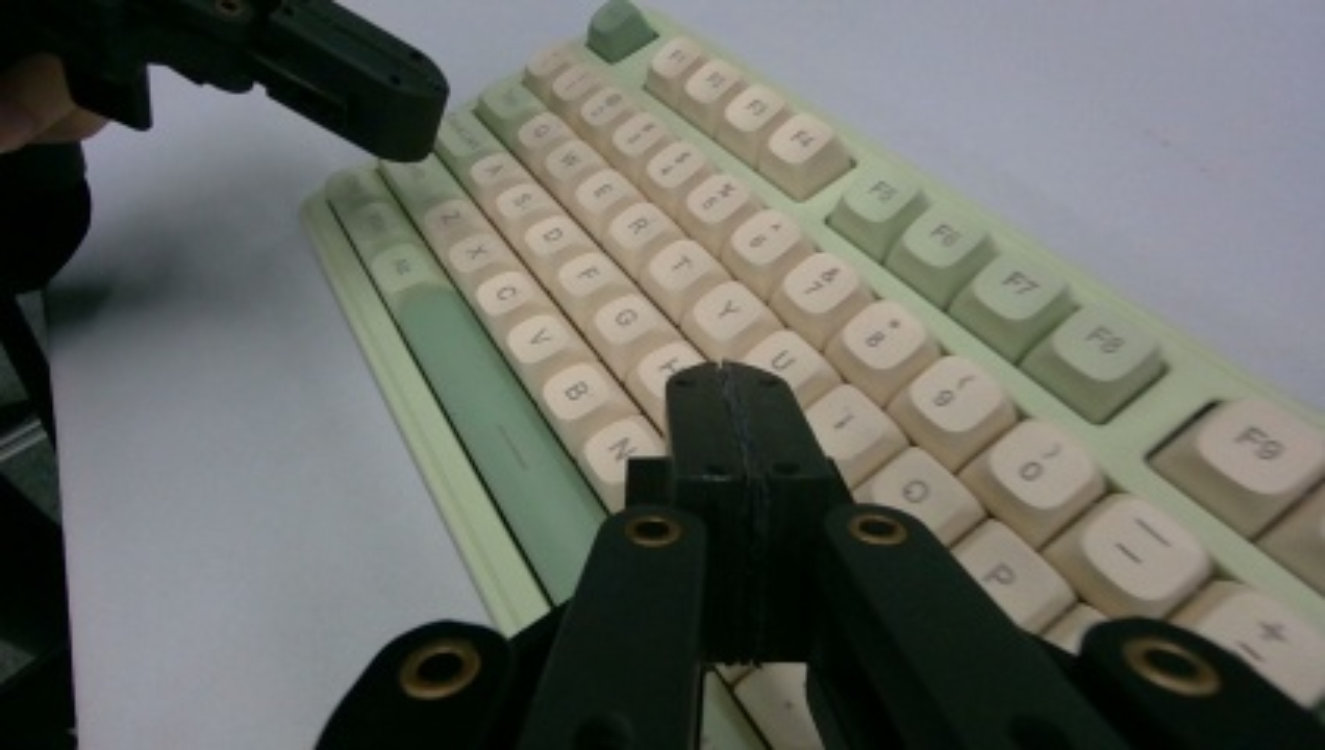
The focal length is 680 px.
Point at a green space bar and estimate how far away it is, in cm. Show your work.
Pixel: (539, 492)
Edges: (471, 455), (538, 416)
Size in pixels = sqrt((538 - 471)^2 + (455 - 416)^2) = 78 px
Physical size: about 1.7 cm
Distance = focal length * physical size / size in pixels = 680 * 1.7 / 78 = 14.8 cm
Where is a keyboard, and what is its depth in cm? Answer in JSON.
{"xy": [645, 226], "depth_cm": 17.4}
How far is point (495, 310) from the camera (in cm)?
16.7
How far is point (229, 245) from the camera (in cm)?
25.2
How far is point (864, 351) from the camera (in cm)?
13.8
